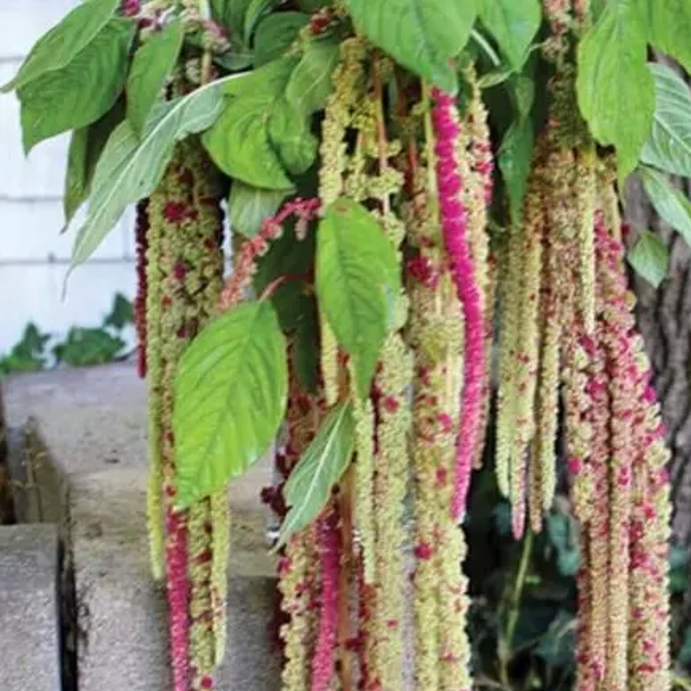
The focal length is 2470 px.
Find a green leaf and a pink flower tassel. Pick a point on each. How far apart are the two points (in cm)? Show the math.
Green leaf: at (228, 398), depth ≈ 168.8 cm
Pink flower tassel: at (464, 288), depth ≈ 169.7 cm
Gap across the image ≈ 17.8 cm
Depth gap = 169.7 - 168.8 = 0.9 cm
Straight-line distance = √(gap across the image² + depth gap²) = √(17.8² + 0.9²) = 17.8 cm
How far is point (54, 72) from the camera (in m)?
1.796
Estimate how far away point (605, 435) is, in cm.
181.4
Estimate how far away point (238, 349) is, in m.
1.696
